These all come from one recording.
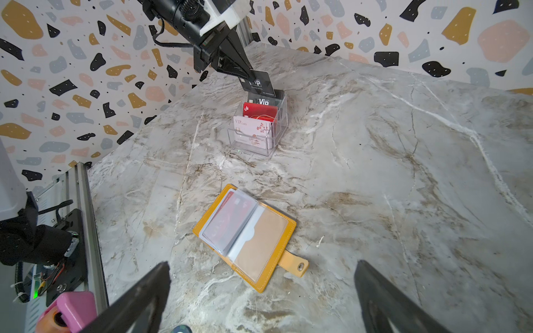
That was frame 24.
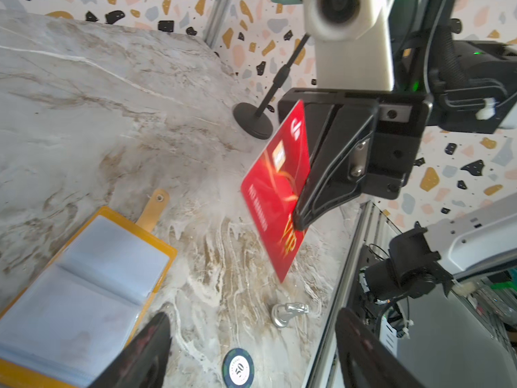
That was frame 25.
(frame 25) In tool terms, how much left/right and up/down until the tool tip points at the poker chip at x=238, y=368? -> Left 13 mm and down 198 mm
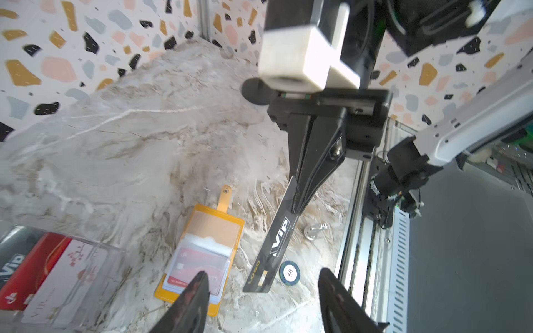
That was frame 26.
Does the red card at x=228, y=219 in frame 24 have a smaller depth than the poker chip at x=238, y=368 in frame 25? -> No
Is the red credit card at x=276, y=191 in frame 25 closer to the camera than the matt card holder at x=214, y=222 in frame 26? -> Yes
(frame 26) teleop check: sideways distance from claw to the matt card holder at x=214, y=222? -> Left 92 mm
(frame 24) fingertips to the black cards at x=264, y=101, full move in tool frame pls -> Right 7 mm, up 21 mm and forward 351 mm
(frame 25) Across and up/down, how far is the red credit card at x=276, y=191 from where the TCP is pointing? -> Right 13 mm and up 40 mm
